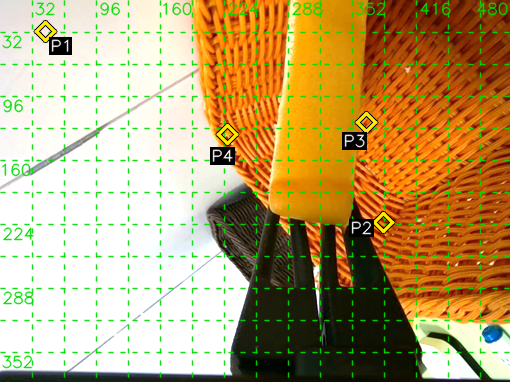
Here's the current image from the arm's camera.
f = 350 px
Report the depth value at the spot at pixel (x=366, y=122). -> 235 mm
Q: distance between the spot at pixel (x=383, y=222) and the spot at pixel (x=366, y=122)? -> 78 mm
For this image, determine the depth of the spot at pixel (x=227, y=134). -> 285 mm
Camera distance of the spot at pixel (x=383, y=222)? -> 255 mm
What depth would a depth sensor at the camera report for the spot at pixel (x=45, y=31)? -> 145 mm
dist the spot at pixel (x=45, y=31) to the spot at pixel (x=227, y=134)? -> 155 mm
